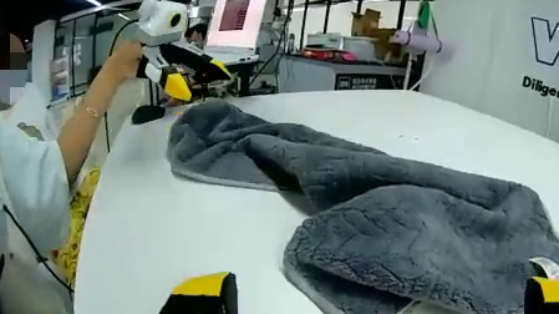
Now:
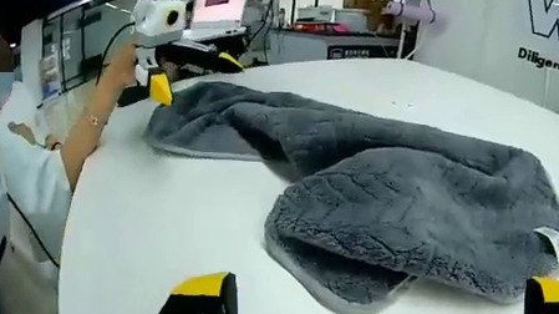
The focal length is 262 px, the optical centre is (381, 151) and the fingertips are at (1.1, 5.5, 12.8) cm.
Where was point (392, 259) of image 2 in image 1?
[400, 286]
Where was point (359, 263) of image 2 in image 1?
[369, 289]
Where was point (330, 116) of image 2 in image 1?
[343, 154]
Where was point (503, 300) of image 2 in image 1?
out of view
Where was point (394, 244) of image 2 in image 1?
[401, 273]
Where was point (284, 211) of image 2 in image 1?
[303, 241]
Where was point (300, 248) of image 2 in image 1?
[318, 274]
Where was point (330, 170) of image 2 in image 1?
[344, 205]
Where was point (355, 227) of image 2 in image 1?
[367, 257]
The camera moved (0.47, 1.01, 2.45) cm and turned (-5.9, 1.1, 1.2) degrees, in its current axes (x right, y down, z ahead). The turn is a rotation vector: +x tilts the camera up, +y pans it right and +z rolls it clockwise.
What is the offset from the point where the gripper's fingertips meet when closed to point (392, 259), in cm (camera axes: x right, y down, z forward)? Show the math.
Match in image 1: (400, 286)
Lens distortion: too large to triangulate
Depth by eye ~ 16.1 cm
Right of the camera ~ 0.7 cm
Down from the camera ~ 7.1 cm
Offset = (right, down, depth) - fingertips = (0.7, 7.1, 16.1) - (1.1, 5.5, 12.8) = (-0.4, 1.6, 3.3) cm
Would closing now pinch that exact spot? no
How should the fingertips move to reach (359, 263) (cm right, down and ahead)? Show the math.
Match in image 1: (369, 289)
Lens distortion: too large to triangulate
Depth by eye ~ 17.6 cm
Right of the camera ~ -1.6 cm
Down from the camera ~ 8.0 cm
Offset = (right, down, depth) - fingertips = (-1.6, 8.0, 17.6) - (1.1, 5.5, 12.8) = (-2.7, 2.5, 4.8) cm
Would closing now pinch that exact spot? no
